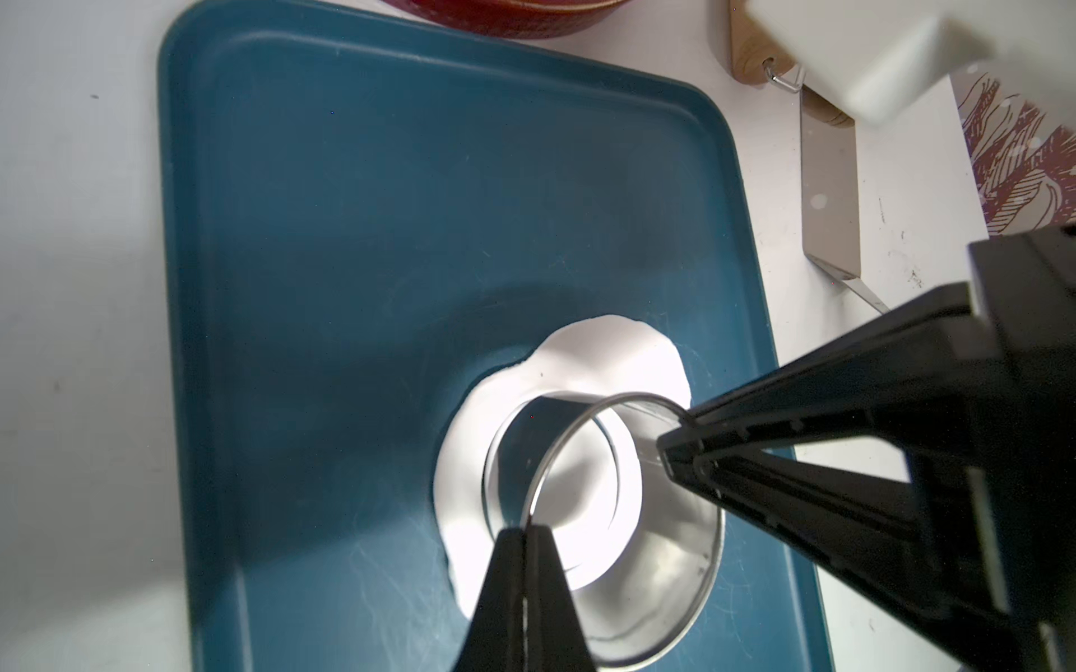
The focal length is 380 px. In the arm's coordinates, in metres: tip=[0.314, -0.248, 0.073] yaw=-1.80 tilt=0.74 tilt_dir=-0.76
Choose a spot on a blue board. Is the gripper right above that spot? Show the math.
Blue board: pixel (431, 192)
Spot straight below the gripper: (472, 490)
Offset right in the image ≈ -0.018 m
Offset up in the image ≈ 0.112 m
Image right, in the arm's axes = (cos(yaw), sin(yaw)) = (cos(-1.80), sin(-1.80)) = (-0.227, -0.974)
Image up, in the arm's axes = (-sin(yaw), cos(yaw)) = (0.974, -0.227)
Move = offset right * image right + offset up * image up = -0.018 * (-0.227, -0.974) + 0.112 * (0.974, -0.227) = (0.113, -0.008) m
Goal = tip + move = (0.314, -0.248) + (0.113, -0.008) = (0.427, -0.256) m
Length of the move = sqrt(0.113^2 + (-0.008)^2) = 0.113 m
Lined up (within 0.02 m)? 0.113 >= 0.02, so no
